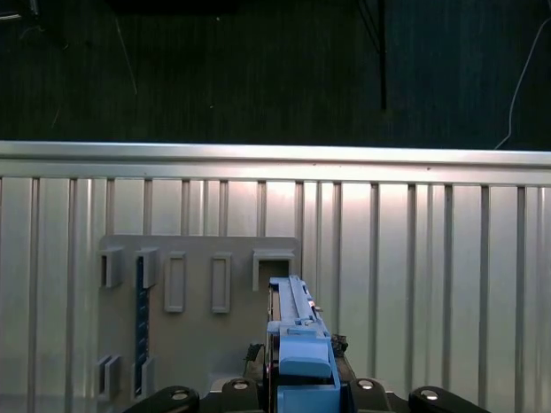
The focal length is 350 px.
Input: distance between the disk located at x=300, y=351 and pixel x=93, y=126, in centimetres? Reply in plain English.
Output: The Euclidean distance from the disk located at x=300, y=351 to pixel x=93, y=126 measures 127 cm.
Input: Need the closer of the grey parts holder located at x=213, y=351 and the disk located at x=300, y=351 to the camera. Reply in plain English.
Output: In this photo, of the grey parts holder located at x=213, y=351 and the disk located at x=300, y=351, the one closer to the camera is the disk.
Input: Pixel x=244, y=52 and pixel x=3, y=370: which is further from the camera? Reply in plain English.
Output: Of pixel x=244, y=52 and pixel x=3, y=370, the camera is farther from pixel x=244, y=52.
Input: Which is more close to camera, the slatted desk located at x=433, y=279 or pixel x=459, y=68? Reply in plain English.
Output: Looking at the slatted desk located at x=433, y=279 and pixel x=459, y=68, what sits nearer the lens is the slatted desk located at x=433, y=279.
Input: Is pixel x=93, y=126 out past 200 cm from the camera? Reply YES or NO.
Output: NO
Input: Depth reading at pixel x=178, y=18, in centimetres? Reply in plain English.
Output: The photo places pixel x=178, y=18 at a depth of 119 cm.
